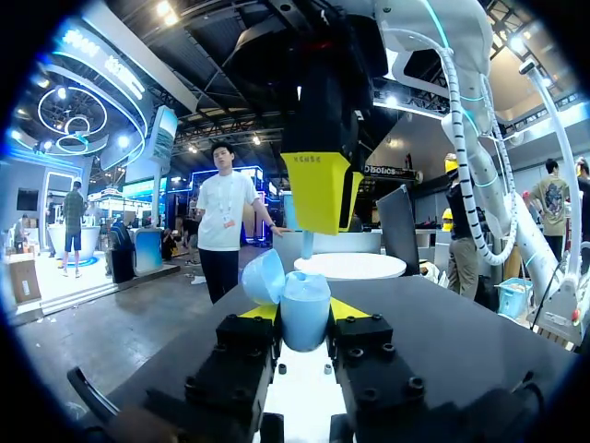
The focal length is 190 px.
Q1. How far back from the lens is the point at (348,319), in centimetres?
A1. About 8.2 centimetres

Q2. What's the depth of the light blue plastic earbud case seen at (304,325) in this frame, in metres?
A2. About 0.088 metres

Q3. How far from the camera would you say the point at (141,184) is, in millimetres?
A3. About 3925 millimetres

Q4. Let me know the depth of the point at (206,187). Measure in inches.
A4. About 51.2 inches

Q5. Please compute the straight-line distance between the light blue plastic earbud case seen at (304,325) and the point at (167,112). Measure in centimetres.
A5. About 386.2 centimetres

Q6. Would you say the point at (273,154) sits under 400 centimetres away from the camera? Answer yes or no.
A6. No

